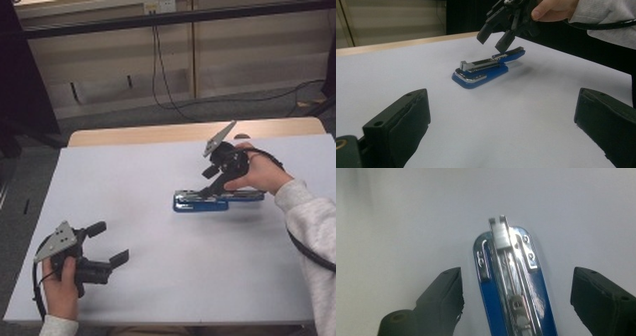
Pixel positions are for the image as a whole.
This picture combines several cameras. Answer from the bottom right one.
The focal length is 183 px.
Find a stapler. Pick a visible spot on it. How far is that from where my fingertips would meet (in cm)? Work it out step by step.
Where the fingertips would meet: at (515, 278), depth ~ 11.2 cm
Stapler: at (512, 293), depth ~ 13.6 cm
Ahead = object depth - fingertip depth = 13.6 - 11.2 = 2.4 cm
Right of the fingertips ~ 0.0 cm
Down from the fingertips ~ 1.3 cm
Straight-line distance = sqrt(ahead**2 + right**2 + down**2) = sqrt(2.4**2 + 0.0**2 + 1.3**2) = 2.7 cm
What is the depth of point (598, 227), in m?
0.176
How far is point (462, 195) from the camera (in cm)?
20.9
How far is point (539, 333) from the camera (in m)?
0.125
